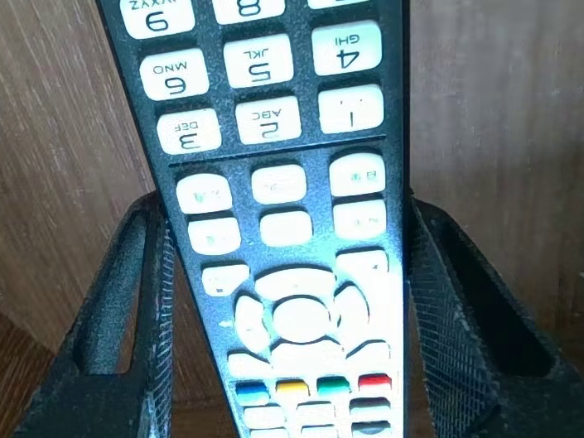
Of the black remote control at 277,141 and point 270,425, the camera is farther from point 270,425.
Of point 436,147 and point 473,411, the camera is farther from point 436,147.
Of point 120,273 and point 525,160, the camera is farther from point 525,160.
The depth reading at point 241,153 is 9.5cm.
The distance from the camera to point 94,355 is 7.9cm.
